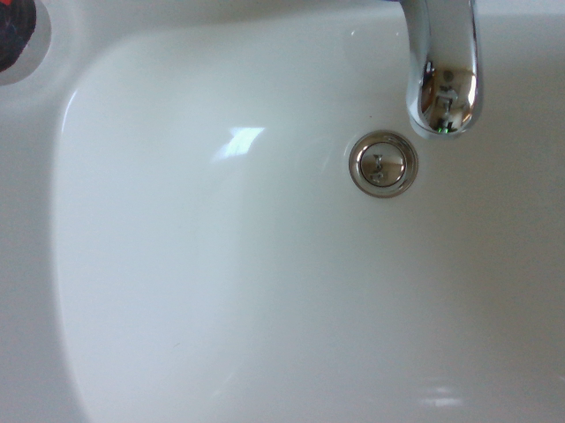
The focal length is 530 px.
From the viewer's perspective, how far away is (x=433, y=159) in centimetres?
40.1

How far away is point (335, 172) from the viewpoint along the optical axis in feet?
1.317

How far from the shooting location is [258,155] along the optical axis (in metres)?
0.396
